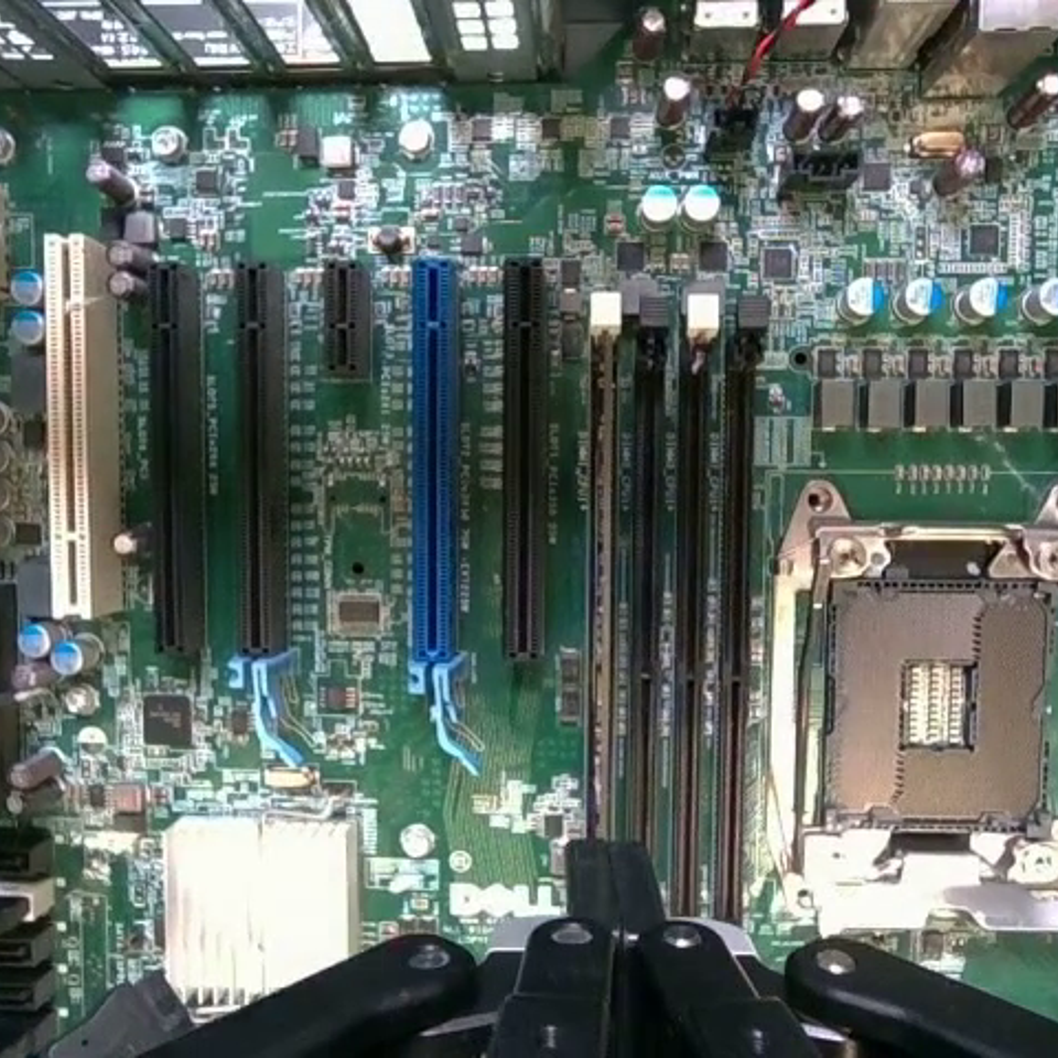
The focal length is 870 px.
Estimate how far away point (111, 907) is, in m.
0.214
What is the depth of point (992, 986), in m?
0.205
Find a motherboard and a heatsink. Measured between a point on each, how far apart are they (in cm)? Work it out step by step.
Motherboard: pixel (488, 474), depth: about 20.4 cm
Heatsink: pixel (258, 887), depth: about 20.4 cm
Difference in the image plane: about 11.2 cm
Depth difference = 20.4 - 20.4 = 0.0 cm
Straight-line distance = sqrt(difference in the image plane^2 + depth difference^2) = sqrt(11.2^2 + 0.0^2) = 11.2 cm
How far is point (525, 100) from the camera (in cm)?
19.9
